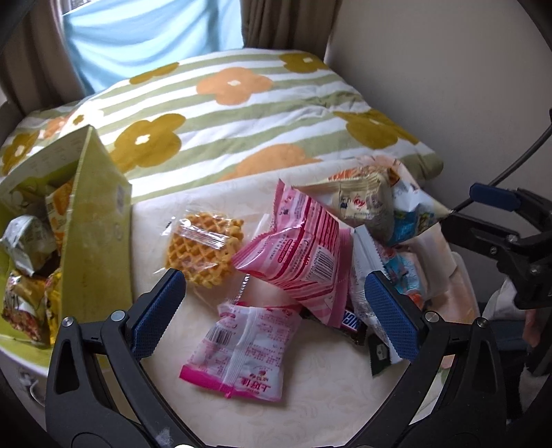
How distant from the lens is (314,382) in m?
0.154

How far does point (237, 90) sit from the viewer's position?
0.654 metres

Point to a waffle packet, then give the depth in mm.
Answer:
[203,250], 187 mm

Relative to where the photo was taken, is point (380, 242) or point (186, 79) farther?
point (186, 79)

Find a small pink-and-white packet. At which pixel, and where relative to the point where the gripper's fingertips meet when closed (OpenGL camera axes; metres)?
[241,351], offset (-0.029, -0.086, -0.021)

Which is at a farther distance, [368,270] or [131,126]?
[131,126]

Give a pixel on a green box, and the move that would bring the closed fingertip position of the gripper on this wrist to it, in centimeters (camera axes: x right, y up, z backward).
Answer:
[96, 221], offset (-15.6, 2.6, -0.5)

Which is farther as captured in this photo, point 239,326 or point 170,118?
point 170,118

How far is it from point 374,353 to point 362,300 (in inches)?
3.06

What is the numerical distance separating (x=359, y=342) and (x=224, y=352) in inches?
5.20

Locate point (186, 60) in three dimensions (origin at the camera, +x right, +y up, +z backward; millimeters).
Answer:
(-420, 707, -741)

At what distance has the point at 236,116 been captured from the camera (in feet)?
1.944

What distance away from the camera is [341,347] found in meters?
0.174

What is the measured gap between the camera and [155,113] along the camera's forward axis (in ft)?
1.934

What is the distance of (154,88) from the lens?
2.132 feet

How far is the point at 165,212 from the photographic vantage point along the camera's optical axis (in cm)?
23.5

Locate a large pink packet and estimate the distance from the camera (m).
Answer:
[300,255], 0.157 m

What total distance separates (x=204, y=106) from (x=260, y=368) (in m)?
0.702

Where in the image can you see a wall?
(448, 86)

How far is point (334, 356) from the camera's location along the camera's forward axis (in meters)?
0.169

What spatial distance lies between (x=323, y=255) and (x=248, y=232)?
9.8 centimetres

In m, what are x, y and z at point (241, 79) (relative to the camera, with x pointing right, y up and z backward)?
(-0.133, 0.504, -0.688)
